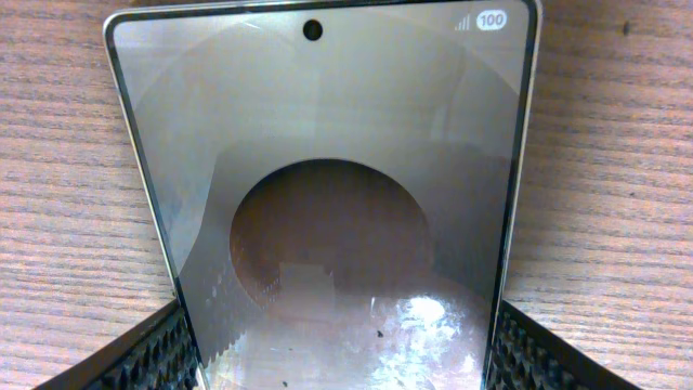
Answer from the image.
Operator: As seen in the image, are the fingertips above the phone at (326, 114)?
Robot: No.
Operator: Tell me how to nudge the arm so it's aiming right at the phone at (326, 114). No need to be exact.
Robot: 4 mm to the left and 56 mm up, roughly.
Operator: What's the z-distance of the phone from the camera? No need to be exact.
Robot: It's 71 mm away.
